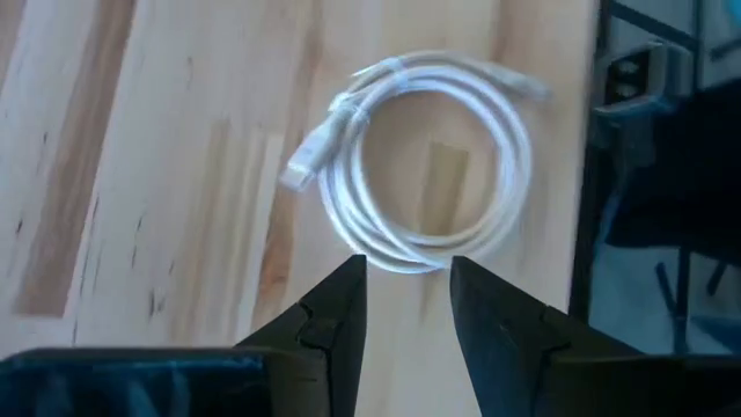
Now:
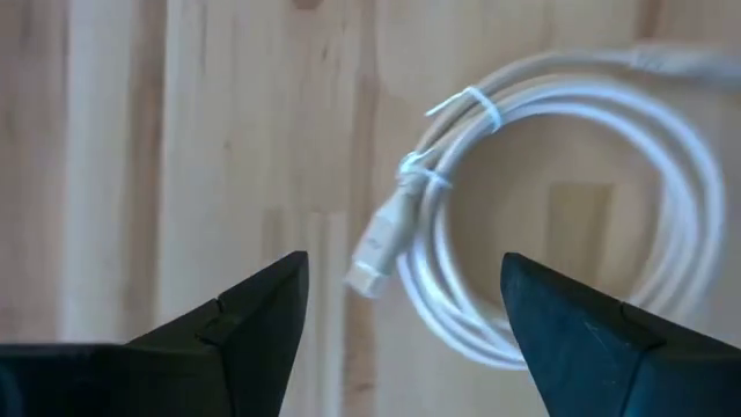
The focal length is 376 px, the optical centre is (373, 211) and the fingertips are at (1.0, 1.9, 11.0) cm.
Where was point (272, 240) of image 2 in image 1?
[218, 146]
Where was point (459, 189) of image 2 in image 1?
[371, 131]
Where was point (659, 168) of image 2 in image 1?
[498, 141]
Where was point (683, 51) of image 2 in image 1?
[516, 73]
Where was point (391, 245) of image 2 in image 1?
[321, 153]
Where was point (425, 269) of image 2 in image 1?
[342, 180]
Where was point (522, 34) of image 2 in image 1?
[426, 35]
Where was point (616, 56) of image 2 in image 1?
[480, 65]
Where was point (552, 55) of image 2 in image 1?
[443, 52]
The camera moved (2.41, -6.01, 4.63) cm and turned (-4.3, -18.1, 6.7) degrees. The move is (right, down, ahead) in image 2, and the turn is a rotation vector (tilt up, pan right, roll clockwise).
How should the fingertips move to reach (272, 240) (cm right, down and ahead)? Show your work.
Same point in image 1: (218, 146)
Lens distortion: small
Corrected for the turn = (218, 146) rotated by (4.3, 18.1, -6.7) degrees = (336, 133)
Shift in y = 133 - 240 = -107 px
Pixels from centre = 133 - 211 = -78 px
Depth = (focal length × move down - pixels from centre × move ahead) / shift = (376 × (-6.01) - (-78) × 4.63) / (-107) = (-2259.76 - (-361.14)) / (-107) = -1898.62 / (-107) = 17.7 cm
Right of the camera = (x - centre x) × depth / focal length = (272 - 373) × 17.7 / 376 = -4.8 cm
Down from the camera = (y - centre y) × depth / focal length = (240 - 211) × 17.7 / 376 = 1.4 cm
From the fingertips = (right, down, depth) - fingertips = (-4.8, 1.4, 17.7) - (1.0, 1.9, 11.0) = (-5.8, -0.5, 6.7) cm
Between the fingers? no
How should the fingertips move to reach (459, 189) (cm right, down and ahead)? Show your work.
Same point in image 1: (371, 131)
Lens distortion: small
Corrected for the turn = (371, 131) rotated by (4.3, 18.1, -6.7) degrees = (483, 90)
Shift in y = 90 - 189 = -99 px
Pixels from centre = 90 - 211 = -121 px
Depth = (focal length × move down - pixels from centre × move ahead) / shift = (376 × (-6.01) - (-121) × 4.63) / (-99) = (-2259.76 - (-560.23)) / (-99) = -1699.53 / (-99) = 17.2 cm
Right of the camera = (x - centre x) × depth / focal length = (459 - 373) × 17.2 / 376 = 3.9 cm
Down from the camera = (y - centre y) × depth / focal length = (189 - 211) × 17.2 / 376 = -1.0 cm
From the fingertips = (right, down, depth) - fingertips = (3.9, -1.0, 17.2) - (1.0, 1.9, 11.0) = (2.9, -2.9, 6.2) cm
Between the fingers? no
